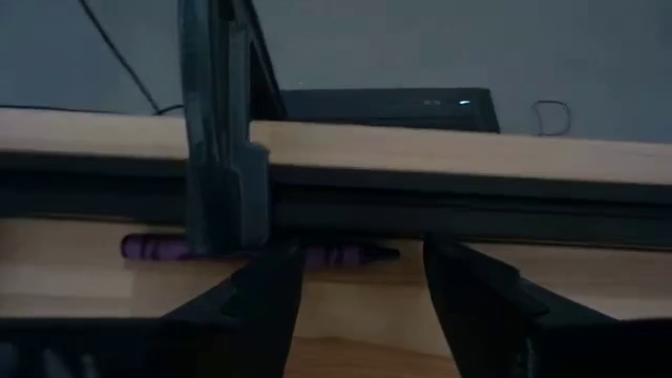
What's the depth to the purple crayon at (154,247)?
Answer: The estimated depth of the purple crayon at (154,247) from the camera is 10.5 cm.
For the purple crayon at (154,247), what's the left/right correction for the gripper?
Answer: The lateral move that lines the hand up with the purple crayon at (154,247) is 6.7 cm left.
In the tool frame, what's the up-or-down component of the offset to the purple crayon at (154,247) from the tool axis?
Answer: Looking through the wrist camera, the vertical separation between the gripper's forward line and the purple crayon at (154,247) is 0.3 cm up.
